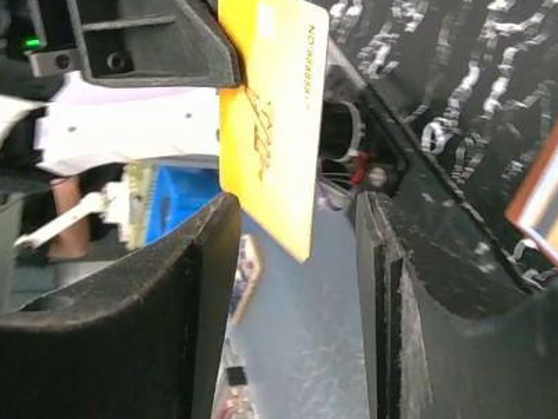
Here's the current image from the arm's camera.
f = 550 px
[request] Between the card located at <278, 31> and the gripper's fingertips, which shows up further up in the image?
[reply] The card located at <278, 31> is further up in the image.
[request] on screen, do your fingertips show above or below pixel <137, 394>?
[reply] The fingertips appear above pixel <137, 394> in the shot.
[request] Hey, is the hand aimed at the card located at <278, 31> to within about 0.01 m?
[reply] No.
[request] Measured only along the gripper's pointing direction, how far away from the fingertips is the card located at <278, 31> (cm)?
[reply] 4.2 cm along the approach axis.
